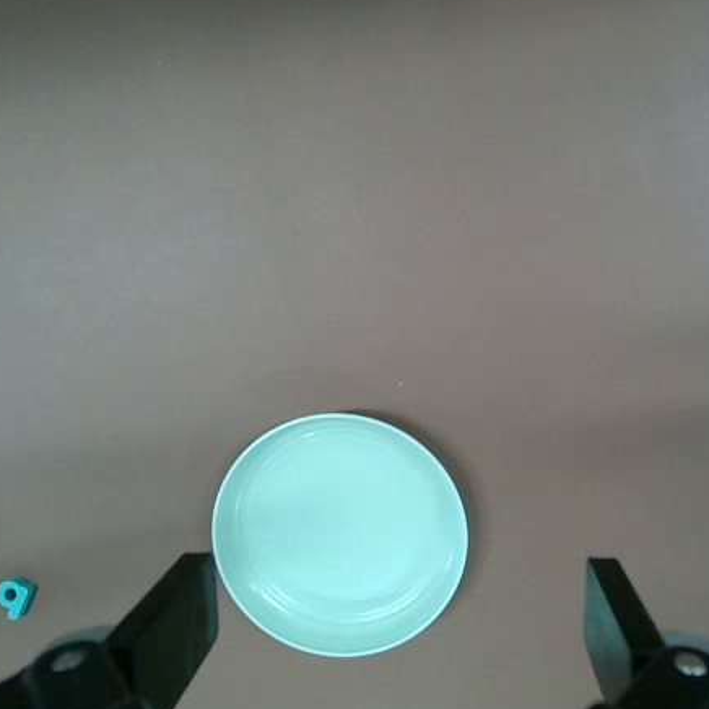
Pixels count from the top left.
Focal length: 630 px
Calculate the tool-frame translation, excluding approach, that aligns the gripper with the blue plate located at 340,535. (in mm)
left: 73 and down: 136
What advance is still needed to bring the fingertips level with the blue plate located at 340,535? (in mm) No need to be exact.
332
